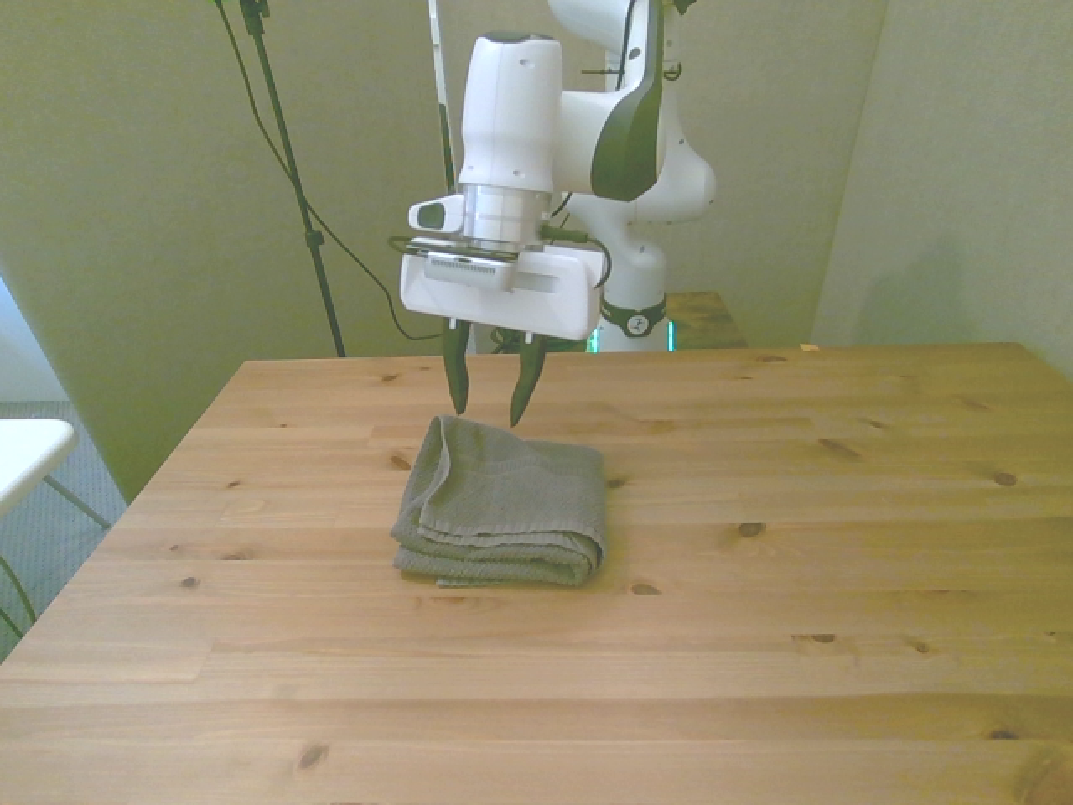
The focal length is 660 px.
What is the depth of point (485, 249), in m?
0.601
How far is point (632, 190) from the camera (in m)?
0.640
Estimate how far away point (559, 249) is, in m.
0.602
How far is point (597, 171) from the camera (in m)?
0.626
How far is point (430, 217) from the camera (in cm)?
61.1
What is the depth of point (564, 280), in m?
0.593
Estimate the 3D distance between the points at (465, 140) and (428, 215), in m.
0.075
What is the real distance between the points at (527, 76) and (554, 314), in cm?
19.9
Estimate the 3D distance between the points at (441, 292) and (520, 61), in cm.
21.6
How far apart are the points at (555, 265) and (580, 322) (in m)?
0.056
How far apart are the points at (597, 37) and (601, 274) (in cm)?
32.4
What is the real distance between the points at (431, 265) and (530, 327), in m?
0.118
